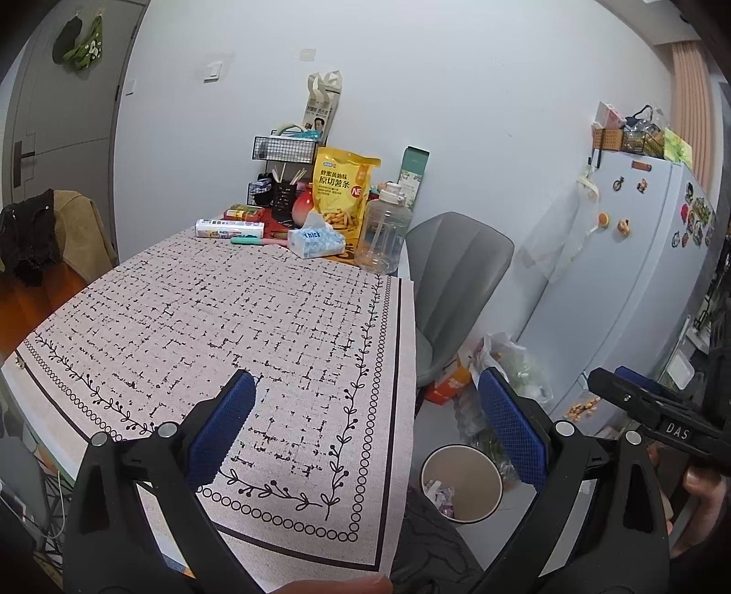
[request] Is the surface at column 141, row 396 set back farther from the camera than the surface at column 389, row 274? Answer yes or no.
[reply] no
[request] Estimate the real-world distance between the surface at column 546, row 232 and the surface at column 141, row 396. [meters]
[reply] around 1.401 meters
[request] Work out how far the surface at column 236, row 203 is from the surface at column 389, row 274. [meters]
[reply] around 0.888 meters
[request] Where along the depth axis is the surface at column 300, row 239, counting from the camera? [meters]
[reply] around 0.686 meters
[request] Is the surface at column 546, row 232 more than 2 meters from where the picture was taken? Answer yes or no.
[reply] no
